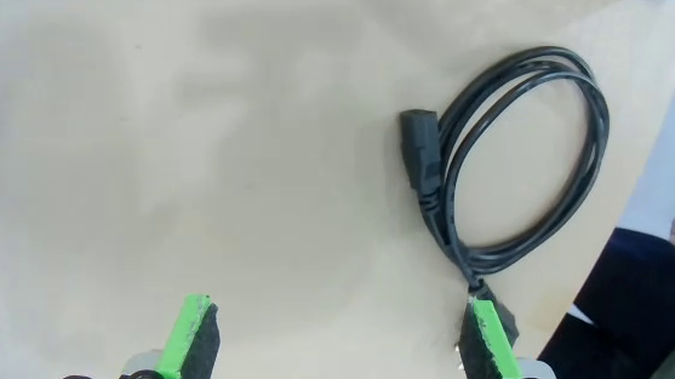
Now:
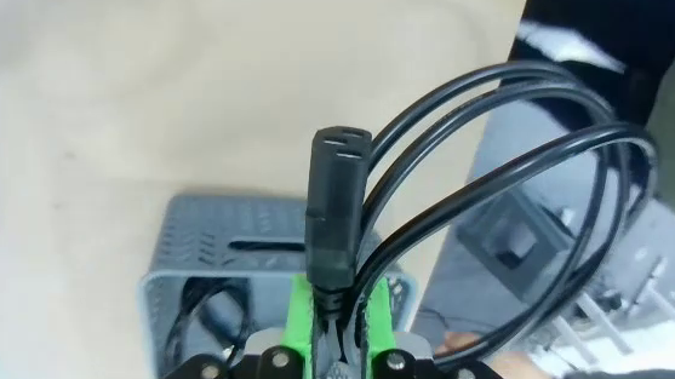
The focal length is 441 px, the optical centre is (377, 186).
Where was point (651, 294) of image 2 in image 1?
out of view
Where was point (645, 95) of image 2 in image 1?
[626, 376]
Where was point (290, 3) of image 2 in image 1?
[313, 323]
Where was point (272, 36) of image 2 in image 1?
[281, 355]
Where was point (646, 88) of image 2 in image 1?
[628, 369]
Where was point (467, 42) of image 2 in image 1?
hidden
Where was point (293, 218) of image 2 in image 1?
out of view
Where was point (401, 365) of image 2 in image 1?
on the gripper
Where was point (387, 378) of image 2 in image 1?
on the gripper
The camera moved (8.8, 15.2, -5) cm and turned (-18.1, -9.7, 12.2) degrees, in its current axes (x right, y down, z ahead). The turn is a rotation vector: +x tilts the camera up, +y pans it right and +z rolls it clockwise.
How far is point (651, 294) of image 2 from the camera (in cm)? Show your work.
Same point in image 1: out of view, so can't triangulate
Depth by eye: about 250.5 cm
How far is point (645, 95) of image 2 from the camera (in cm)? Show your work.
Same point in image 1: (626, 376)
Lens distortion: too large to triangulate
Depth by eye: about 54.7 cm
